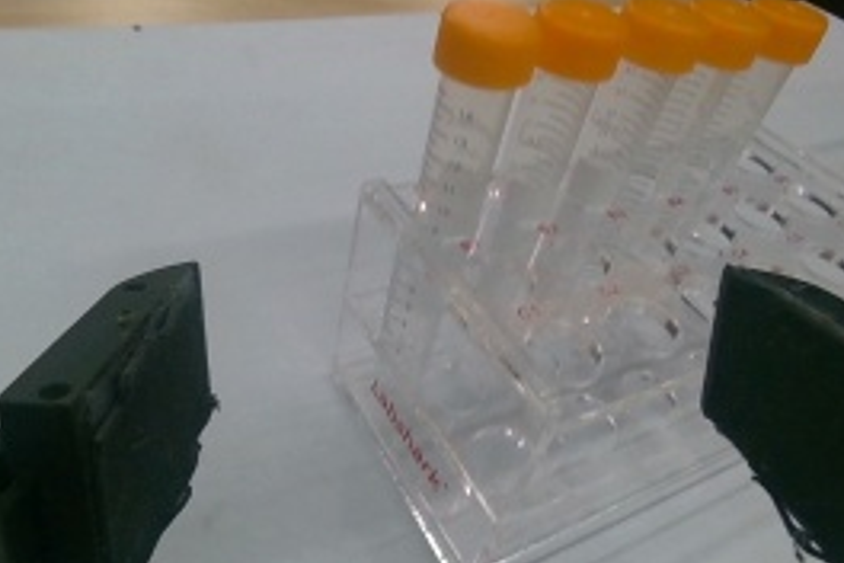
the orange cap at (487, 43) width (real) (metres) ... 0.02
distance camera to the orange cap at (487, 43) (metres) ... 0.14
